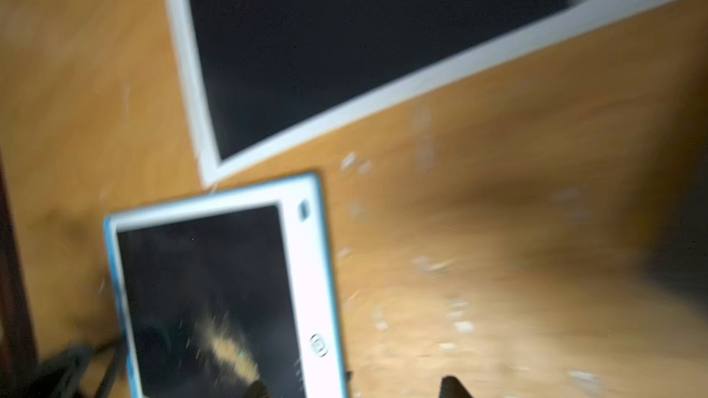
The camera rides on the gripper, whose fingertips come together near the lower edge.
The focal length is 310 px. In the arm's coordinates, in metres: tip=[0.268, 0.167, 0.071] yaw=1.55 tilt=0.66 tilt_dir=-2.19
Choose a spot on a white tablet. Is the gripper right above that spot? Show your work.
White tablet: pixel (221, 265)
Spot straight below the gripper: (418, 318)
Gap right in the image ≈ -0.147 m
Gap up in the image ≈ 0.004 m
Image right, in the arm's axes = (cos(yaw), sin(yaw)) = (cos(1.55), sin(1.55)) = (0.021, 1.000)
Image up, in the arm's axes = (-sin(yaw), cos(yaw)) = (-1.000, 0.021)
Move = gap right * image right + gap up * image up = -0.147 * (0.021, 1.000) + 0.004 * (-1.000, 0.021) = (-0.007, -0.147) m
Goal = tip + move = (0.268, 0.167) + (-0.007, -0.147) = (0.261, 0.020) m
Length of the move = sqrt((-0.007)^2 + (-0.147)^2) = 0.147 m
Lined up (within 0.02 m)? 0.147 >= 0.02, so no
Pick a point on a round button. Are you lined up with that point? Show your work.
Round button: pixel (317, 343)
Spot straight below the gripper: (418, 318)
Gap right in the image ≈ -0.060 m
Gap up in the image ≈ -0.028 m
Image right, in the arm's axes = (cos(yaw), sin(yaw)) = (cos(1.55), sin(1.55)) = (0.021, 1.000)
Image up, in the arm's axes = (-sin(yaw), cos(yaw)) = (-1.000, 0.021)
Move = gap right * image right + gap up * image up = -0.060 * (0.021, 1.000) + (-0.028) * (-1.000, 0.021) = (0.027, -0.061) m
Goal = tip + move = (0.268, 0.167) + (0.027, -0.061) = (0.295, 0.106) m
Length of the move = sqrt(0.027^2 + (-0.061)^2) = 0.067 m
Lined up (within 0.02 m)? 0.067 >= 0.02, so no
